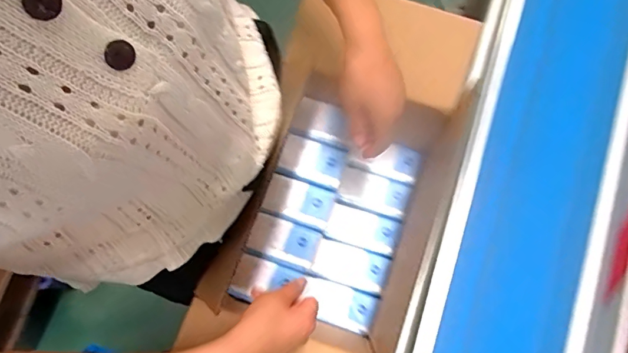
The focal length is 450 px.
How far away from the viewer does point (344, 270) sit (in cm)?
73.8

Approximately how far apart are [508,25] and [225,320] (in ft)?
1.568

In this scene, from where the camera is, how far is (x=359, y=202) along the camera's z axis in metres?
0.757

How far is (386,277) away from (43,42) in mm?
619

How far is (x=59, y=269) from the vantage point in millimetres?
393

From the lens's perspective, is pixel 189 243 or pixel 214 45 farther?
pixel 189 243

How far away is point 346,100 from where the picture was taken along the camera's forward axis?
47.4cm

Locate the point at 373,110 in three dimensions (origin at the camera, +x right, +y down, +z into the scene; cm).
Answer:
(6.3, -6.9, 47.7)

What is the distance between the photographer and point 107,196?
0.249 meters

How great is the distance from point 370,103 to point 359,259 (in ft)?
1.119

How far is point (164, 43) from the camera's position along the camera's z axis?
0.247 m

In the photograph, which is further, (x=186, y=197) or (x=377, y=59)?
(x=377, y=59)

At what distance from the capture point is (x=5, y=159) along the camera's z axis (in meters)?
0.193

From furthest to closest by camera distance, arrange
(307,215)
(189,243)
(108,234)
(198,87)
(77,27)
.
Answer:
(307,215) → (189,243) → (108,234) → (198,87) → (77,27)

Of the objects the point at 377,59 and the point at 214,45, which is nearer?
the point at 214,45

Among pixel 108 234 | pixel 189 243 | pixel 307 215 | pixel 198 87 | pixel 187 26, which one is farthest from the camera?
pixel 307 215

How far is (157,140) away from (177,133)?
0.061 ft

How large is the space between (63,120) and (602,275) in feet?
1.642

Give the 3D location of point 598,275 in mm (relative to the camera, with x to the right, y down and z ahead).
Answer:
(295, 103, 470)

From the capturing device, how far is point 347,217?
759 mm

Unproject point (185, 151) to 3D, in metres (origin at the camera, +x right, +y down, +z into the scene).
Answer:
(-0.082, -0.016, 0.291)

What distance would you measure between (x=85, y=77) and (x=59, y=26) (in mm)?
24

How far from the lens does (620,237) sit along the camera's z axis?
1.505 feet
